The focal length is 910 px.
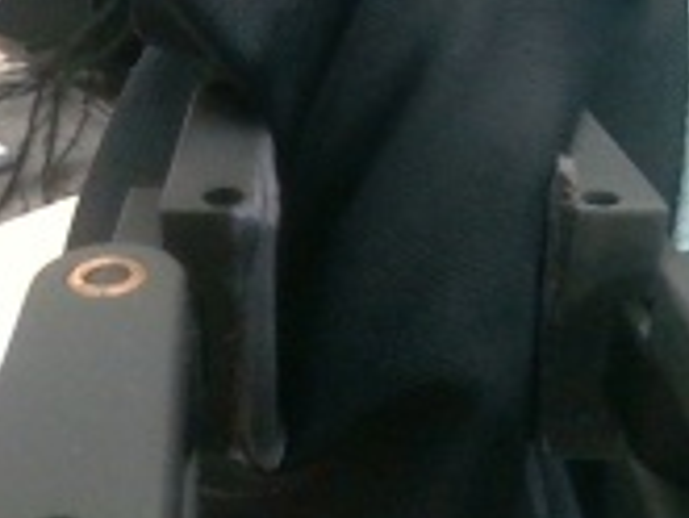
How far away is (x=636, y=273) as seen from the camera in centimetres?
8.9

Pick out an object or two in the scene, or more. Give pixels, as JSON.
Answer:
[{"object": "black cloth", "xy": [411, 148]}]

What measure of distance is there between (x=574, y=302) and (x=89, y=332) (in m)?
0.05

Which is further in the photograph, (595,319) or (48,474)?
(595,319)

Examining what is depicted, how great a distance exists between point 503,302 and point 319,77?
32 mm

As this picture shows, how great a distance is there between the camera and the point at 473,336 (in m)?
0.09

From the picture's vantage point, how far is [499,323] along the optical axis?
0.310 feet

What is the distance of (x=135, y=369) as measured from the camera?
0.07m

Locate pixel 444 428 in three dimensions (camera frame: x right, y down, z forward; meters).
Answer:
(0.010, 0.018, 0.096)

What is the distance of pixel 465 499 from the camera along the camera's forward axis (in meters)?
0.10

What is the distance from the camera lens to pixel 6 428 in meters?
0.06

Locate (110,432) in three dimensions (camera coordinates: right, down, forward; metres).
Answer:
(-0.016, 0.012, 0.061)

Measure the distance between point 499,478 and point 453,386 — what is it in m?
0.01

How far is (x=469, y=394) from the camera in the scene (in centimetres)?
9.4

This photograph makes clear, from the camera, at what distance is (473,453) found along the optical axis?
96 mm

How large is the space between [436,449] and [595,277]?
0.080ft
